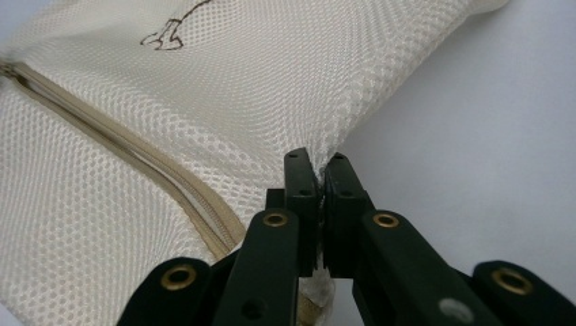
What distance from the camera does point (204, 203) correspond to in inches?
5.27

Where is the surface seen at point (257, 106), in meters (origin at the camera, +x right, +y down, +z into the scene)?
(-0.018, -0.034, 0.181)

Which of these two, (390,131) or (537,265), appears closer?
(537,265)

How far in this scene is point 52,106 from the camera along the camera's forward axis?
0.199m

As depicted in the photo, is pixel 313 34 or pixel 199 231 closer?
pixel 199 231

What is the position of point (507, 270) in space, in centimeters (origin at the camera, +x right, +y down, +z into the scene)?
(4.3, 2.1, 5.7)

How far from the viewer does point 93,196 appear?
167 mm

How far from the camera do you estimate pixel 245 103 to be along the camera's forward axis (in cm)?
18.4

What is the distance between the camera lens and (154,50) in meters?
0.231

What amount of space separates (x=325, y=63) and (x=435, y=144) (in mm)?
78

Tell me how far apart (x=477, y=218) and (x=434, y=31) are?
0.088m

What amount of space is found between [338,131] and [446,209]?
0.070 metres

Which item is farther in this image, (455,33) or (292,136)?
(455,33)

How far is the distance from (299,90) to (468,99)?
96mm

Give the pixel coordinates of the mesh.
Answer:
(224,102)

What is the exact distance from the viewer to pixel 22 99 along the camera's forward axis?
207 mm

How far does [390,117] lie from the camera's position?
6.65 inches

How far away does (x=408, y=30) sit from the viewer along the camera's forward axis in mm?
137
